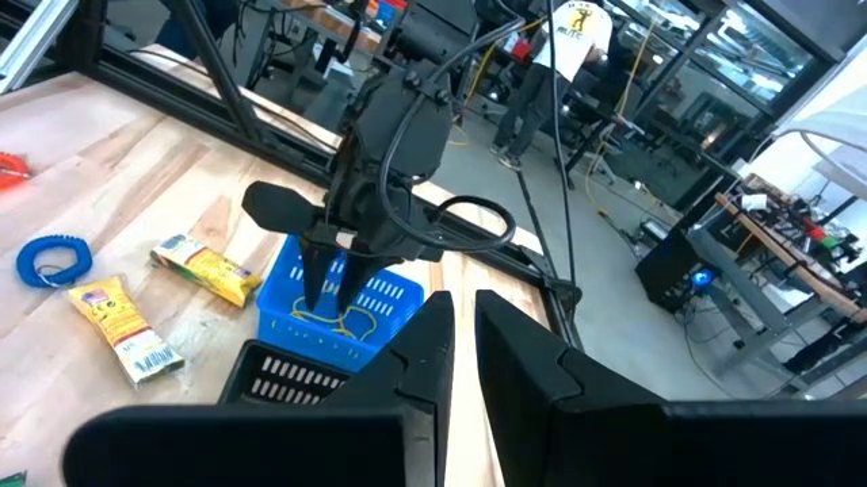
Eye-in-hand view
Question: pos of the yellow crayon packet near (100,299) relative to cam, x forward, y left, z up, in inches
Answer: 12.9, 9.8, -1.8

